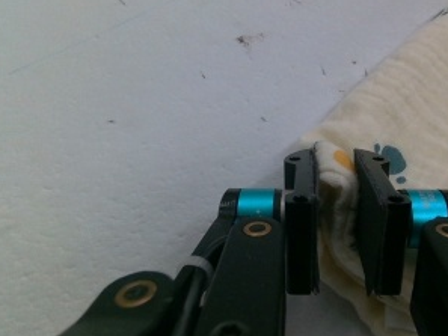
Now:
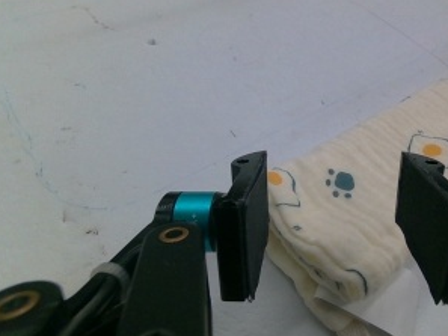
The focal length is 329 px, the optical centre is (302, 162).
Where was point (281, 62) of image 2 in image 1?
out of view
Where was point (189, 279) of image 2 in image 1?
on the gripper
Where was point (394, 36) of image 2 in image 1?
out of view
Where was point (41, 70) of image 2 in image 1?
out of view
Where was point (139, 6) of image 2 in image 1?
out of view
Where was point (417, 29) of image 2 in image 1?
out of view
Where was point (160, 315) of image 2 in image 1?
on the gripper
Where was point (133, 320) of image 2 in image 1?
on the gripper
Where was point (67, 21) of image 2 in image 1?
out of view
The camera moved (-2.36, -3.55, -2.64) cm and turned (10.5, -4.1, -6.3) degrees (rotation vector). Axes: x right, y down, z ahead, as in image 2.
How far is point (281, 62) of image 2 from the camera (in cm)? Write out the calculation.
Match in image 1: out of view, so can't triangulate
Depth by eye: about 24.0 cm
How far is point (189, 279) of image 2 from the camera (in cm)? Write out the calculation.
Match in image 1: it moves with the camera, so can't triangulate
Depth by eye: about 5.6 cm
